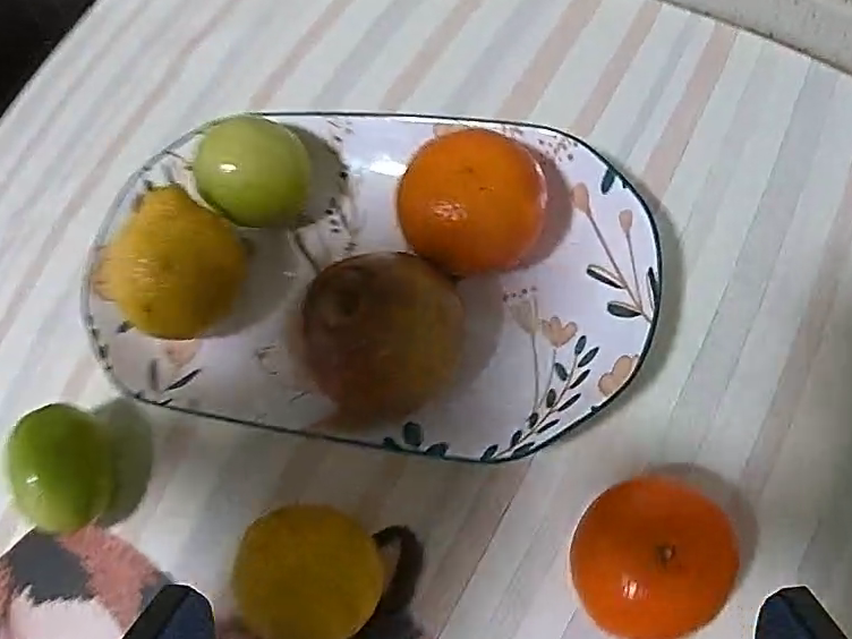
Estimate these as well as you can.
Prompt: Imagine looking back at the camera from the far side of the scene. Would the orange at <471, 193> be on your right or left compared to the green apple at <250, 168>?
Response: left

Prompt: Suppose the photo fades out column by column, beginning on the right. Is the oval floral plate at <559, 331> gone before the middle of the picture?
Response: yes

Prompt: Pushing the orange at <471, 193> over toward the yellow fruit at <176, 264>: left or right, camera view?
Response: left

Prompt: After spinning the image half a turn, is the green apple at <250, 168> on the left-hand side?
Response: no

Prompt: If a waterline drawn on the image rose steadily from its bottom edge, which of the yellow fruit at <176, 264> or the green apple at <250, 168> would it reach first?
Response: the yellow fruit

